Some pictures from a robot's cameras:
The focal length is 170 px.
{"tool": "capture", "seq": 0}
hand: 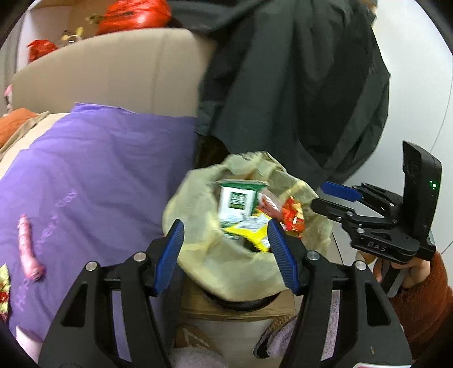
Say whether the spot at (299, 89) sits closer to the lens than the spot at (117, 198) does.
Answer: No.
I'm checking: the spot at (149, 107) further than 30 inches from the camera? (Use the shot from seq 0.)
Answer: No.
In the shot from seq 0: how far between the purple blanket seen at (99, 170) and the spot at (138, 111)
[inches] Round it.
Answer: 14 inches.
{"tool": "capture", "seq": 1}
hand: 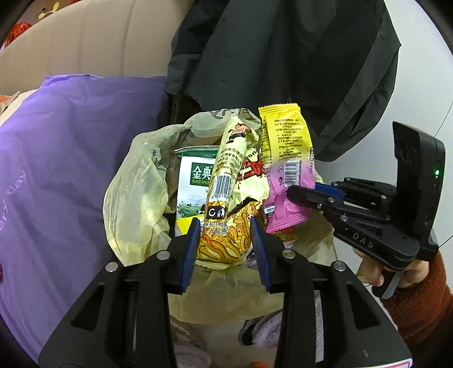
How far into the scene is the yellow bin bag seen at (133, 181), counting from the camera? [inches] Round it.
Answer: 5 inches.
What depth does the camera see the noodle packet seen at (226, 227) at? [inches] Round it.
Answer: 4 inches.
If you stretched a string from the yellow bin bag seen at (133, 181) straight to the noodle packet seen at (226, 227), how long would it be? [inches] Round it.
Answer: 4 inches.
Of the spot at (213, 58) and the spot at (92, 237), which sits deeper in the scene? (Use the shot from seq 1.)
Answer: The spot at (213, 58).
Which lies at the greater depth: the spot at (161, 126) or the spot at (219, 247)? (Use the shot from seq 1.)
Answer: The spot at (161, 126).
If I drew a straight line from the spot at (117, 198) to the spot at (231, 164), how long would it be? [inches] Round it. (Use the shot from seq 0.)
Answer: 8 inches.
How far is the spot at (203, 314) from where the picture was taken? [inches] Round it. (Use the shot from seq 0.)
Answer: 12 inches.
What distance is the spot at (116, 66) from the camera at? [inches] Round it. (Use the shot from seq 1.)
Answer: 15 inches.
